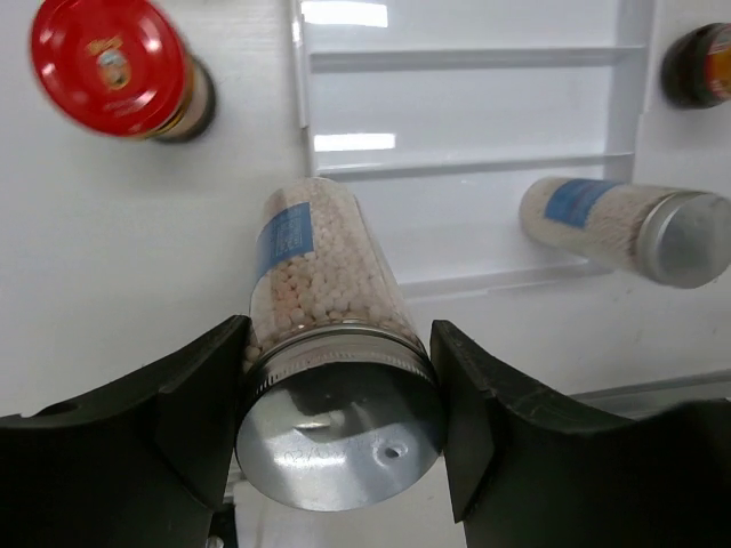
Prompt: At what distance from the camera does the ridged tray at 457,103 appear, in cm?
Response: ~35.9 centimetres

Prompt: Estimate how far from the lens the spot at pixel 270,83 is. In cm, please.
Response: ~33.7 centimetres

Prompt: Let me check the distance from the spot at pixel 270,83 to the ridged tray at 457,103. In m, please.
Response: ~0.148 metres

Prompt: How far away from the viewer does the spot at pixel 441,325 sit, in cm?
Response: ~13.5 centimetres

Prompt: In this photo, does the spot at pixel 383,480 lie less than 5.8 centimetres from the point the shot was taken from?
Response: nope

